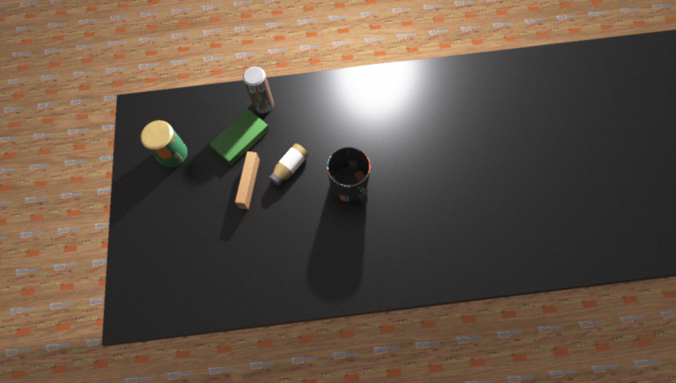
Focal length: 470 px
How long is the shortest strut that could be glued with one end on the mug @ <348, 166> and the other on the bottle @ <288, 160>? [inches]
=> 2.9
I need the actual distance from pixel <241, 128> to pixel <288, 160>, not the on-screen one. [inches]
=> 6.2
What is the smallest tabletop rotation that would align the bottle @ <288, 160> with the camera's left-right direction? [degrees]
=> 52
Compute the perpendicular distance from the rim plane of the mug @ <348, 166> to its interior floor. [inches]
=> 4.1
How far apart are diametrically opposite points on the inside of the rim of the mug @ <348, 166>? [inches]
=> 3.6
